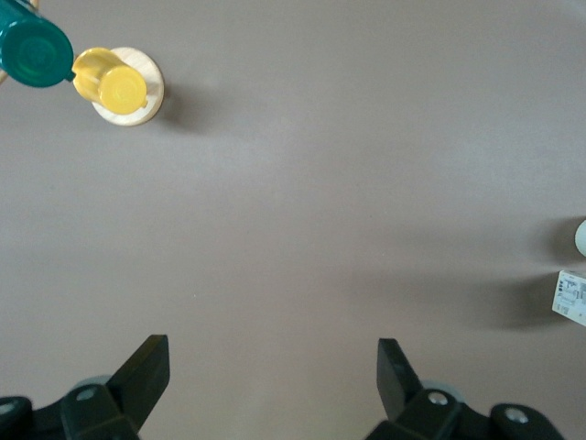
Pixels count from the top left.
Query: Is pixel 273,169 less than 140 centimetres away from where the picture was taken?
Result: Yes
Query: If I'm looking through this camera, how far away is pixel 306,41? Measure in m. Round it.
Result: 0.59 metres
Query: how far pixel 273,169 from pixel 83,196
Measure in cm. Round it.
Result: 36 centimetres
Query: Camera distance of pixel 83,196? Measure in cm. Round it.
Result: 65 centimetres
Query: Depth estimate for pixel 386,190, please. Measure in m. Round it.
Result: 0.61 metres
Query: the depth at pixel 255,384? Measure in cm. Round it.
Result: 67 centimetres
